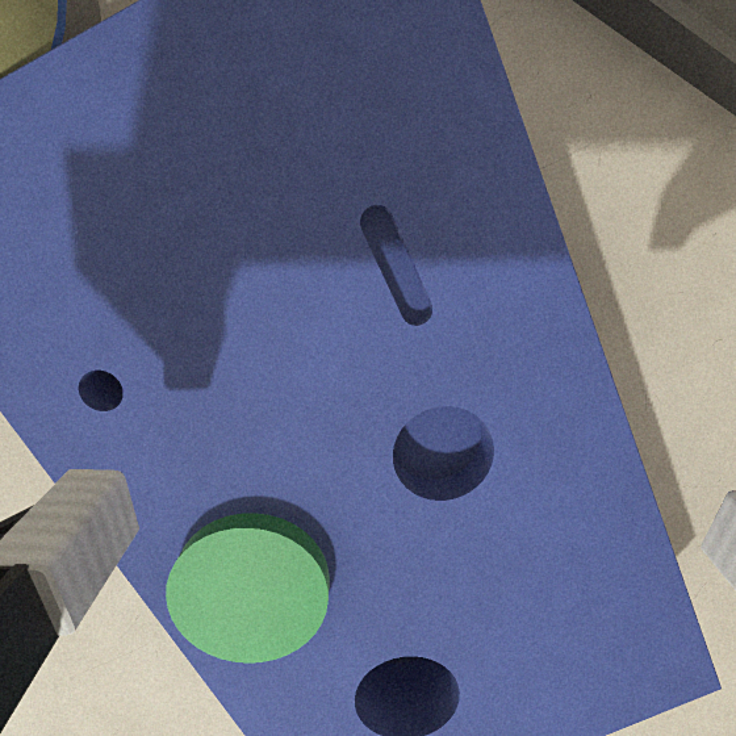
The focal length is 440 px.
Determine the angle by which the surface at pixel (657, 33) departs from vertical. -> 0 degrees
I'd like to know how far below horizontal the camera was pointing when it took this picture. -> 76 degrees
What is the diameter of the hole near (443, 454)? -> 2.5 centimetres
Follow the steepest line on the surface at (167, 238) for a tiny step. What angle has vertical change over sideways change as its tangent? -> 0 degrees
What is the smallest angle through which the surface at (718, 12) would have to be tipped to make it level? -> 0 degrees
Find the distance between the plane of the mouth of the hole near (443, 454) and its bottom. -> 1.1 centimetres
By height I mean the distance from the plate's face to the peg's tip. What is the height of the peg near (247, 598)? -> 0.6 centimetres
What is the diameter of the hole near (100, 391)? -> 1.0 centimetres
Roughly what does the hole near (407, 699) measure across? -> 3.0 centimetres
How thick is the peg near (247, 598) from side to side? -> 3.9 centimetres
